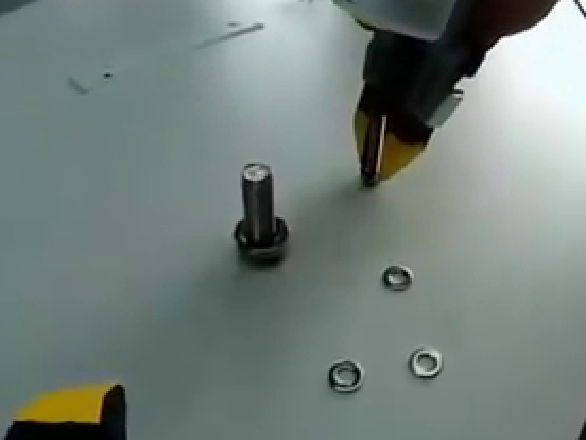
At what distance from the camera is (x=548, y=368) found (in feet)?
0.757

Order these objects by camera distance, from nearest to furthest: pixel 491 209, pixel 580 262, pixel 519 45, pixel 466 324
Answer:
pixel 466 324
pixel 580 262
pixel 491 209
pixel 519 45

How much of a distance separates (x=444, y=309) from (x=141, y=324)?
187mm

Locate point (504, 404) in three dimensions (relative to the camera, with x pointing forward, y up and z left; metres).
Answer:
(0.217, -0.106, -0.115)

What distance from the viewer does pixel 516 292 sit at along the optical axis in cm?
27.4

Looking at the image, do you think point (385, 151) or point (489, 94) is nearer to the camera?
point (385, 151)

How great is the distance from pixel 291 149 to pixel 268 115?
6.4 cm

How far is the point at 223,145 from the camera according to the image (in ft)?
1.287

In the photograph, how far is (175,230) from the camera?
1.033 ft

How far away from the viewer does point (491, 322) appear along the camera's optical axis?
25.8 cm

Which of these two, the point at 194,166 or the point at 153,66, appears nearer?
the point at 194,166

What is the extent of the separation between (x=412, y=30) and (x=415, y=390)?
0.659ft

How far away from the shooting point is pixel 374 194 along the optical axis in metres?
0.347

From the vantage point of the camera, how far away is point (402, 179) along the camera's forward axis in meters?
0.362

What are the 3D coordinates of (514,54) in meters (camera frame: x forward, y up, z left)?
(0.606, 0.259, -0.342)

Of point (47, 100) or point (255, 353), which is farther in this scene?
point (47, 100)

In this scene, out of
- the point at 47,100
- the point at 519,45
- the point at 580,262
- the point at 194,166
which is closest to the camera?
the point at 580,262

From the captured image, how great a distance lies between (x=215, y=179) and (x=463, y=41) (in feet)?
0.703

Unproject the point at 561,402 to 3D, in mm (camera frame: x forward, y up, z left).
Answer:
(213, -110, -153)

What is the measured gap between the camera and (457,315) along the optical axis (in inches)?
10.36

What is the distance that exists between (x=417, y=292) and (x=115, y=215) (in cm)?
22.5

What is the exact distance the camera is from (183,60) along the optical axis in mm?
533

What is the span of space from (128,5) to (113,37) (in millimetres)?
183
